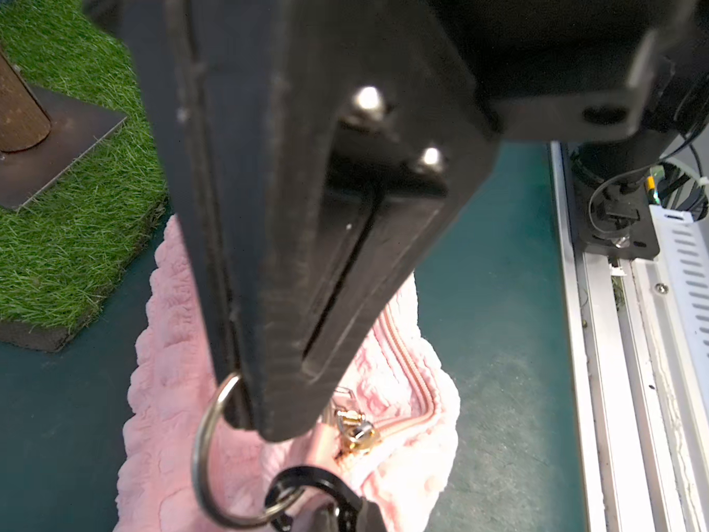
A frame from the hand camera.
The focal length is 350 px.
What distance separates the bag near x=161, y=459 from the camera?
14.1 centimeters

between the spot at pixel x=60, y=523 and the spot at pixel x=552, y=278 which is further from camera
The spot at pixel x=552, y=278

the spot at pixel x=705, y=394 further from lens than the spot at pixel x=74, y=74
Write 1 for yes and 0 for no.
0

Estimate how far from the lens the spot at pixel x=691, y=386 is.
24.9 centimeters

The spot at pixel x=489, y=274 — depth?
29.4 centimeters

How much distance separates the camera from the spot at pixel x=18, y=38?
40.0 centimeters

